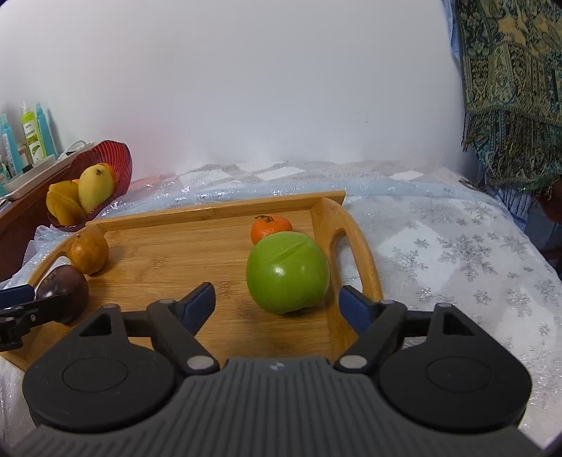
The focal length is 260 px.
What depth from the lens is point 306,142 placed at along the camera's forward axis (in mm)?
542

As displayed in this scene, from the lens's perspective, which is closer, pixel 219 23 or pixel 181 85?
pixel 219 23

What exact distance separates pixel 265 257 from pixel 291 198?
150 mm

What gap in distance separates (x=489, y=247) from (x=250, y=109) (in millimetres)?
496

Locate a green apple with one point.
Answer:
(287, 272)

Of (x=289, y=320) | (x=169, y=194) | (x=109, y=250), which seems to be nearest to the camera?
(x=289, y=320)

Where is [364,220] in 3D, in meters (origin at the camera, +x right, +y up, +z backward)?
(0.099, 0.004, -0.291)

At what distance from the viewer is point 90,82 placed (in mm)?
486

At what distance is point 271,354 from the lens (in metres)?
0.160

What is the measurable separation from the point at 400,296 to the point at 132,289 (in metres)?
0.246

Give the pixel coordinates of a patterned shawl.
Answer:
(509, 88)

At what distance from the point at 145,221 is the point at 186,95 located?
0.343 m

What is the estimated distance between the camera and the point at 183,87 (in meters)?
0.497

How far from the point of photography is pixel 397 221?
11.18 inches

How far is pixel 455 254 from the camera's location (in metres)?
0.224

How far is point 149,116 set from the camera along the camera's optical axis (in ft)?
1.770

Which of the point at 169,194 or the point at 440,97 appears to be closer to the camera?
the point at 169,194

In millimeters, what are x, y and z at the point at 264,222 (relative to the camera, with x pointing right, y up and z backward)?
(-13, 2, -240)

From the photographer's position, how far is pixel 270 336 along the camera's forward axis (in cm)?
17.2

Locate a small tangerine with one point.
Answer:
(270, 226)
